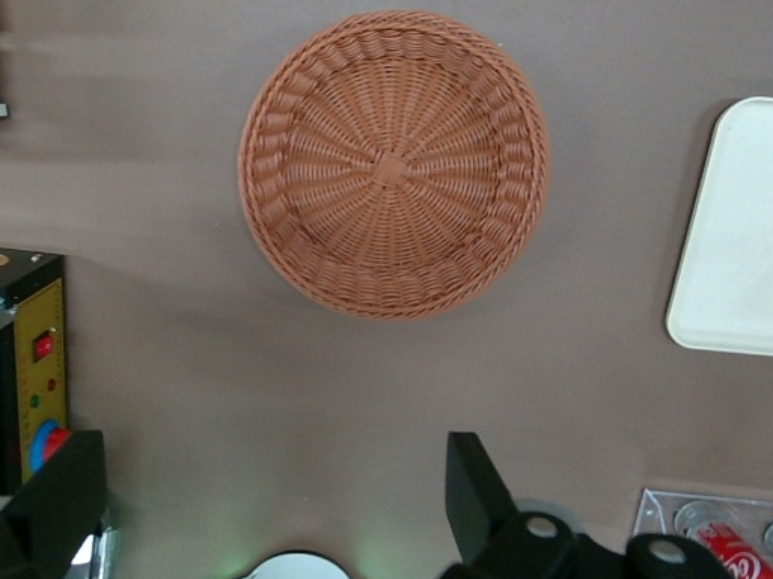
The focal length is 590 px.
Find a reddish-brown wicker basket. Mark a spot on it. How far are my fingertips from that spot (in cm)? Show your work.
Where the fingertips would meet: at (280, 441), depth ≈ 16.3 cm
Reddish-brown wicker basket: at (395, 148), depth ≈ 58.9 cm
Ahead = object depth - fingertip depth = 58.9 - 16.3 = 42.6 cm
Right of the fingertips ≈ 8.5 cm
Down from the fingertips ≈ -15.8 cm
Distance = √(ahead² + right² + down²) = √(42.6² + 8.5² + (-15.8)²) = 46.2 cm
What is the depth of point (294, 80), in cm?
54.8
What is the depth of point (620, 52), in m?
0.567
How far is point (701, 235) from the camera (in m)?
0.606
